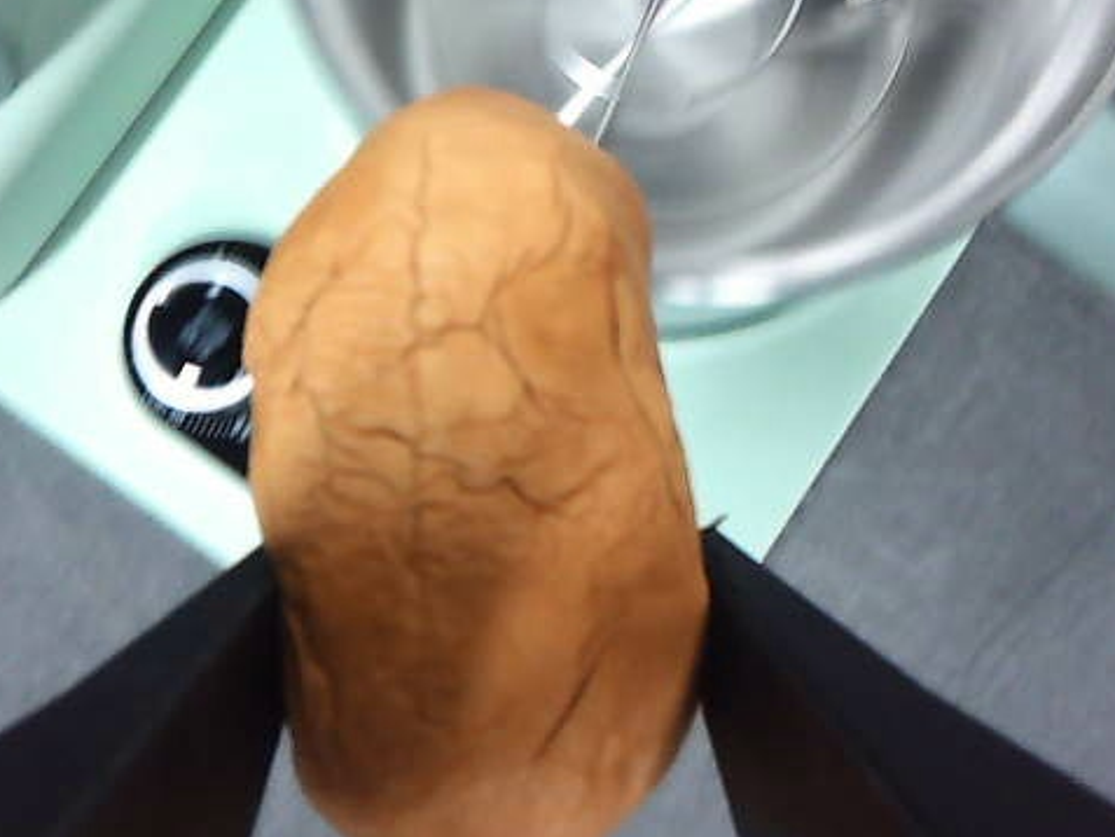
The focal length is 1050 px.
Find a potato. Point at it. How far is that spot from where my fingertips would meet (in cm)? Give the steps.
Where the fingertips would meet: pixel (497, 567), depth ≈ 12.3 cm
Potato: pixel (473, 480), depth ≈ 10.5 cm
Forward = object depth - fingertip depth = 10.5 - 12.3 = -1.8 cm
Right of the fingertips ≈ -0.3 cm
Down from the fingertips ≈ -1.3 cm
Straight-line distance = √(forward² + right² + down²) = √((-1.8)² + (-0.3)² + (-1.3)²) = 2.2 cm
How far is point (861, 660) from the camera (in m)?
0.09
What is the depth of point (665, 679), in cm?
10.7
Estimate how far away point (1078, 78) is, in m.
0.18
